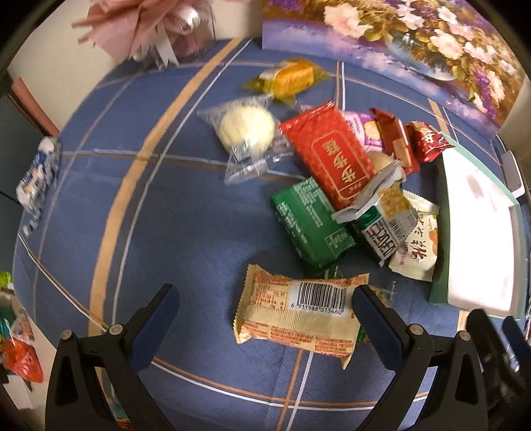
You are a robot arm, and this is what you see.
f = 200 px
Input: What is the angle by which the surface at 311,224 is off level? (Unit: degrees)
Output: About 2°
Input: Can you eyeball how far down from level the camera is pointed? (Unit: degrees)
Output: About 70°
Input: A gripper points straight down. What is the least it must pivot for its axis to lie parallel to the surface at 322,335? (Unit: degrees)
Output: About 66°
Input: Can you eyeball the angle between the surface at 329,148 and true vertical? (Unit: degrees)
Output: About 67°
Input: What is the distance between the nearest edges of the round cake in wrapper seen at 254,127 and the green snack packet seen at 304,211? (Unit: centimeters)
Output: About 4.4 cm
